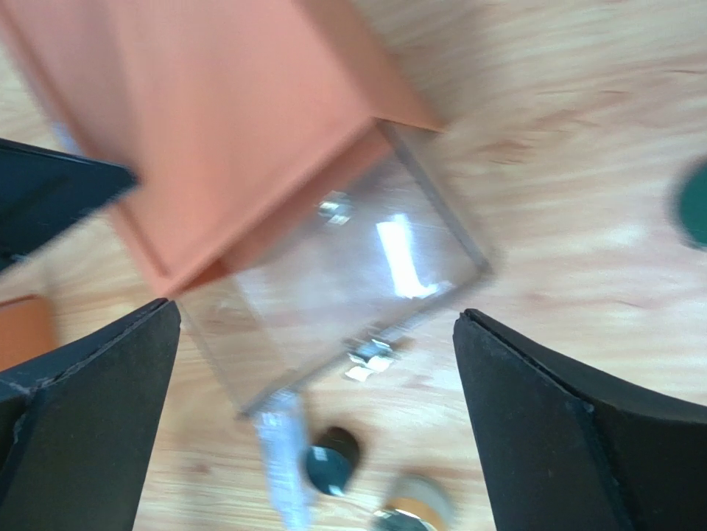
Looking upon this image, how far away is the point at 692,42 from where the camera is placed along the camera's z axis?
0.275 m

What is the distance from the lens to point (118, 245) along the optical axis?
1.532ft

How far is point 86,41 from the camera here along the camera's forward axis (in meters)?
0.250

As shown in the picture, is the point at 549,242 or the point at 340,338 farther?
the point at 340,338

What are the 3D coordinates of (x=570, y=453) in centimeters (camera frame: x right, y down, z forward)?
(3.7, 3.2, 8.3)

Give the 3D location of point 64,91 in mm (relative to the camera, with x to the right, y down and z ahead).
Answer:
(-169, -102, 262)

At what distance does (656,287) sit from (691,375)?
0.058 m

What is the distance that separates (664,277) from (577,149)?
0.094m

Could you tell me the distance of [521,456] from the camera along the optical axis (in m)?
0.103

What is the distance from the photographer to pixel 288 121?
0.705 ft

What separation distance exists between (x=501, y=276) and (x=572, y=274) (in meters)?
0.044

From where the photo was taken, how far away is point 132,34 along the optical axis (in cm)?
23.8

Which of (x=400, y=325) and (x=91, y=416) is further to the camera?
(x=400, y=325)

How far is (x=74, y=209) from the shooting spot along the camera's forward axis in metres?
0.229

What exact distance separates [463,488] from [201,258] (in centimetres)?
27.7

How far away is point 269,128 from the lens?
8.63 inches

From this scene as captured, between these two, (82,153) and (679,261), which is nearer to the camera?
(82,153)
